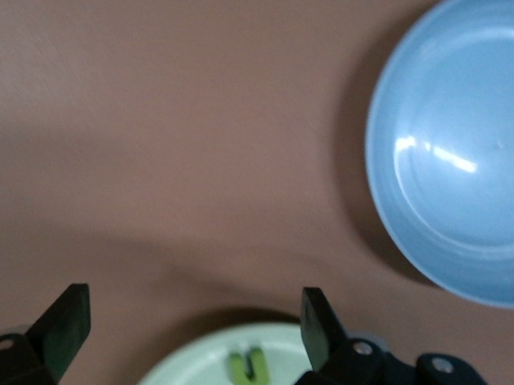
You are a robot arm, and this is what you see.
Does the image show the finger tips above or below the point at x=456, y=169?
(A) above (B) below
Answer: (B) below
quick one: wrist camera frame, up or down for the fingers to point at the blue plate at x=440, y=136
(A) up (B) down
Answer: (A) up
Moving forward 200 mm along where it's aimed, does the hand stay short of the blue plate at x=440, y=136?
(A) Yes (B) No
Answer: (B) No
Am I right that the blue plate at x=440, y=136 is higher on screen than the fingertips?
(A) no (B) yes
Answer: (B) yes
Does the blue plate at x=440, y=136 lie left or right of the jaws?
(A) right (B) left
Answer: (A) right
